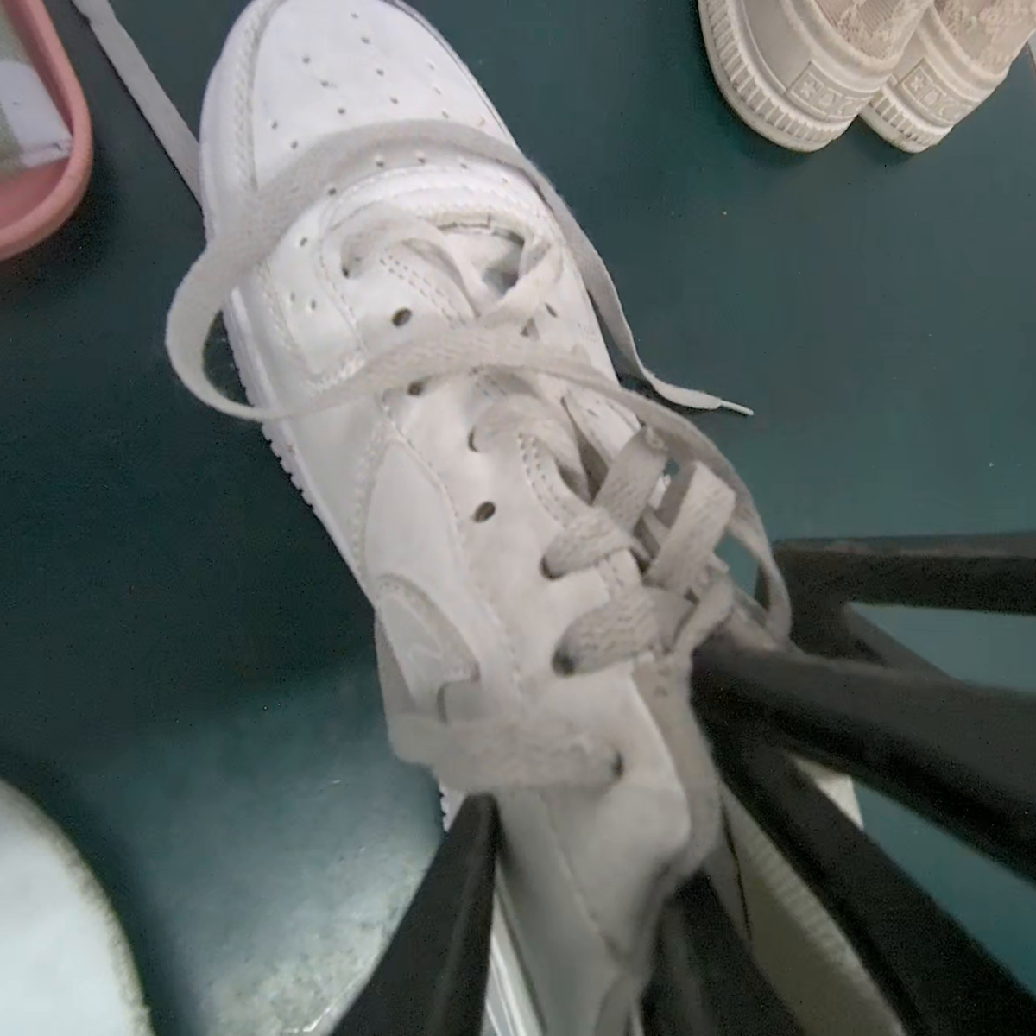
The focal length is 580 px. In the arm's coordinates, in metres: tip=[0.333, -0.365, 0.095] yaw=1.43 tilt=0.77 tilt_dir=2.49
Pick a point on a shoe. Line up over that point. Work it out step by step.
Shoe: pixel (400, 268)
Where the gripper would land: (572, 834)
Gap right in the image ≈ -0.030 m
Gap up in the image ≈ 0.096 m
Image right, in the arm's axes = (cos(yaw), sin(yaw)) = (cos(1.43), sin(1.43)) = (0.140, 0.990)
Image up, in the arm's axes = (-sin(yaw), cos(yaw)) = (-0.990, 0.140)
Move = gap right × image right + gap up × image up = -0.030 × (0.140, 0.990) + 0.096 × (-0.990, 0.140) = (-0.099, -0.016) m
Target = tip + move = (0.333, -0.365) + (-0.099, -0.016) = (0.234, -0.381) m
Distance to move = √((-0.099)² + (-0.016)²) = 0.100 m
Lined up already (within 0.02 m)? 0.100 ≥ 0.02, so no
